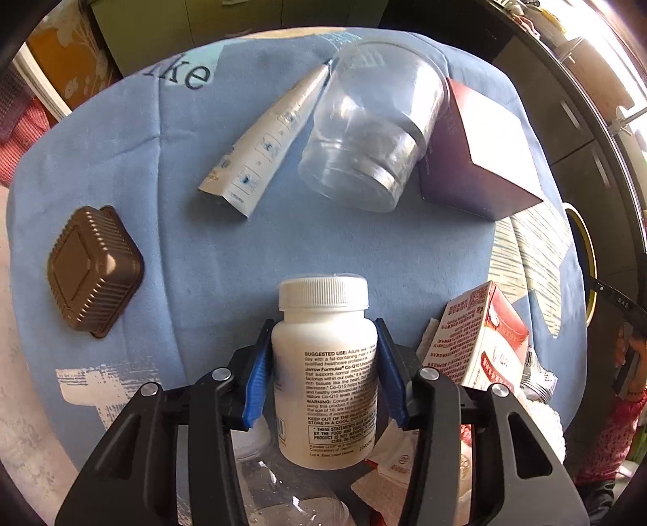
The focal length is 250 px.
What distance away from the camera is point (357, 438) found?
81 millimetres

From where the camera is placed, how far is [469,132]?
10.2 cm

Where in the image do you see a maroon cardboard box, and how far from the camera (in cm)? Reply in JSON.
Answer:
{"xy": [477, 161], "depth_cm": 10.0}

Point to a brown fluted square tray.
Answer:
(93,271)

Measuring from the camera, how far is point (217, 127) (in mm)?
135

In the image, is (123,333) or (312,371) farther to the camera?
(123,333)

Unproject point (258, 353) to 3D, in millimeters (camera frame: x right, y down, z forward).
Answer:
(-23, 31, 85)

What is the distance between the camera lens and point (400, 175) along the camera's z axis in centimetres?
10.7

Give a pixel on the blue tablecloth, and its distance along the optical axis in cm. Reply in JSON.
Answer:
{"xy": [194, 259], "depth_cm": 12.4}

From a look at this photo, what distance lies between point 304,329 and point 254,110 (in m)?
0.144

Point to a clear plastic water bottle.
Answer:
[282, 497]

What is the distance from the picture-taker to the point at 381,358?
0.091 metres

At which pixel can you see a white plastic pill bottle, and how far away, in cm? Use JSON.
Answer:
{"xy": [323, 380], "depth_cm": 7.8}

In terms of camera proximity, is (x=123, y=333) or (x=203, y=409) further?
(x=123, y=333)

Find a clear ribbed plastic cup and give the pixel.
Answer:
(372, 129)

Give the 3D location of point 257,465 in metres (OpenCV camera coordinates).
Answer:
(-0.037, 0.115, 0.107)

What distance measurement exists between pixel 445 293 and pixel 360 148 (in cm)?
10.1

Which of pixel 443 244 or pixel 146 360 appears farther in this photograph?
pixel 443 244

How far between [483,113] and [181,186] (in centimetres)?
19.2

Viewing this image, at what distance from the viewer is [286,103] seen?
0.122 meters

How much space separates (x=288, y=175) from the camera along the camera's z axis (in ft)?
0.457

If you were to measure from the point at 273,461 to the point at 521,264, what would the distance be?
0.232 metres

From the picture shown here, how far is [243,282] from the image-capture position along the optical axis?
0.414 ft
